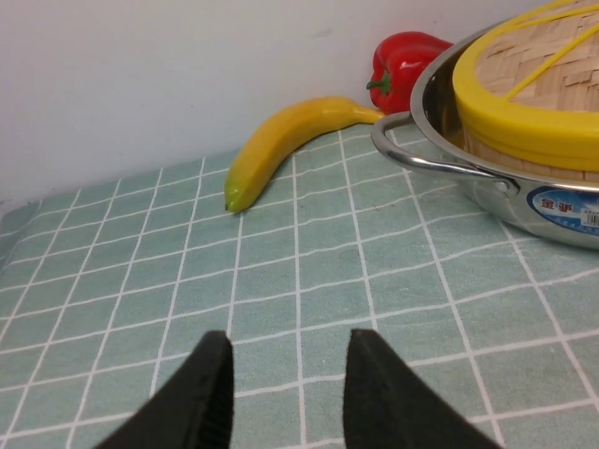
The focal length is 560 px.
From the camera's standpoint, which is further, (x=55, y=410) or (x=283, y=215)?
(x=283, y=215)

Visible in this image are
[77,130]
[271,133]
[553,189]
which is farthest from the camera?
[77,130]

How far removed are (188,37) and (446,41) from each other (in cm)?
24.7

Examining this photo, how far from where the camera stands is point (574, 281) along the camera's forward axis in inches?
13.09

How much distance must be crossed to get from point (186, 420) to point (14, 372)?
377mm

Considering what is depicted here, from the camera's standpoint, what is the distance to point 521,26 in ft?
1.315

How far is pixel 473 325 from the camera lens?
325 millimetres

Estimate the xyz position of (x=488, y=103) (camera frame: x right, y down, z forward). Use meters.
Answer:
(0.113, -0.073, 0.346)

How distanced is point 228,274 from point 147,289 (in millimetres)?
67

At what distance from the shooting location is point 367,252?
403mm

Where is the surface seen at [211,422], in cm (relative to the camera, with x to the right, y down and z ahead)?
(-1.4, 3.1, 8.7)

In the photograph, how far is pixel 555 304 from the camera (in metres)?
0.323

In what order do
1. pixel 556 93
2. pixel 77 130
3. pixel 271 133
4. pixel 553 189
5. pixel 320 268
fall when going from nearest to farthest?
pixel 553 189 < pixel 556 93 < pixel 320 268 < pixel 271 133 < pixel 77 130

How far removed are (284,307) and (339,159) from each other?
0.192m

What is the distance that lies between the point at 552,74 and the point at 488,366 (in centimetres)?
18.2

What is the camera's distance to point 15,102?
22.64 inches

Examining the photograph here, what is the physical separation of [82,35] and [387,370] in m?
0.536

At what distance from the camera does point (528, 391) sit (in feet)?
0.927

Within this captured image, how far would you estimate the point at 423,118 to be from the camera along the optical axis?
372mm

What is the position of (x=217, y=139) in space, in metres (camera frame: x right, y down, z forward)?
(-0.089, -0.093, 0.610)

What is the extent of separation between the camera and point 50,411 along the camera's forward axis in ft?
1.162

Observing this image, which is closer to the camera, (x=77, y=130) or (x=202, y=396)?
(x=202, y=396)

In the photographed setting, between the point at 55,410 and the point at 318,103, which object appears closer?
the point at 55,410
